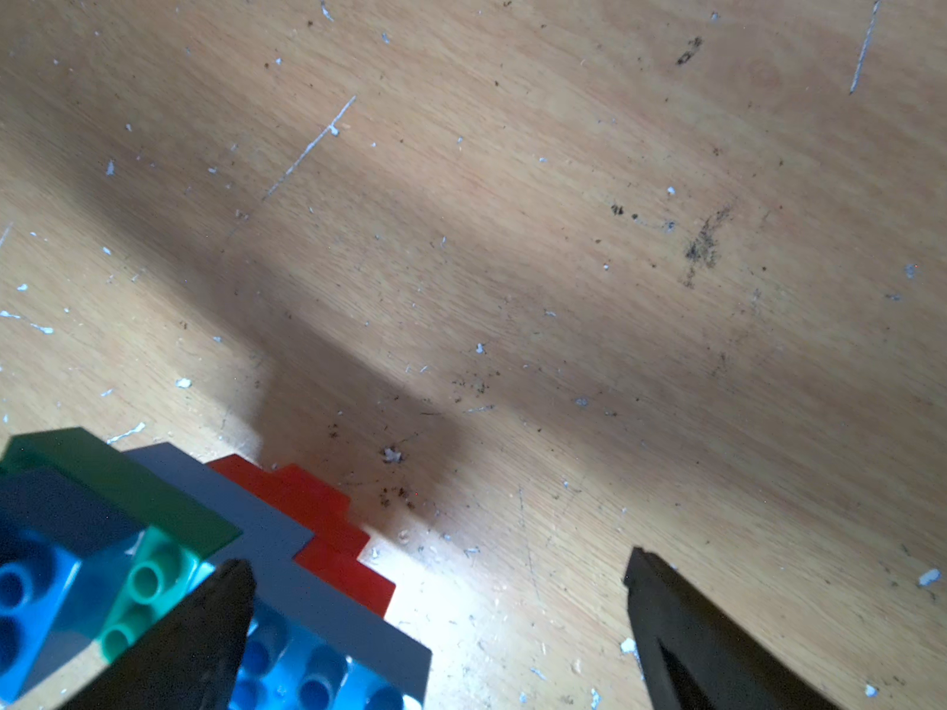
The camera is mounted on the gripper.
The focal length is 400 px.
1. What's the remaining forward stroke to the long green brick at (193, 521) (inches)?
0.3 inches
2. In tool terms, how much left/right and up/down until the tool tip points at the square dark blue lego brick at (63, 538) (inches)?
left by 3.0 inches, up by 0.8 inches
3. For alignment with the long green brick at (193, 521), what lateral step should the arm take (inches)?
left by 2.4 inches
